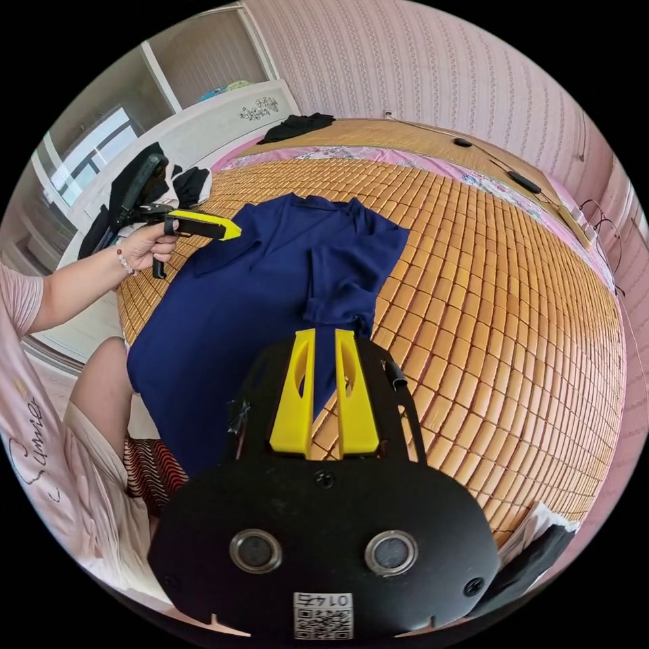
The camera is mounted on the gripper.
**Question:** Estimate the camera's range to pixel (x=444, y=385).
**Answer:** 18.9 cm

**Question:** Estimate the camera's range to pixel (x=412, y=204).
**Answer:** 32.3 cm

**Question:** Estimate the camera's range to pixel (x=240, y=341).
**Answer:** 26.1 cm

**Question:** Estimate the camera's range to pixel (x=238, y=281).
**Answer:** 31.3 cm

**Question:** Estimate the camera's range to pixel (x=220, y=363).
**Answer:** 25.3 cm

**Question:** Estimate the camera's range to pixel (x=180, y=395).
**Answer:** 24.4 cm

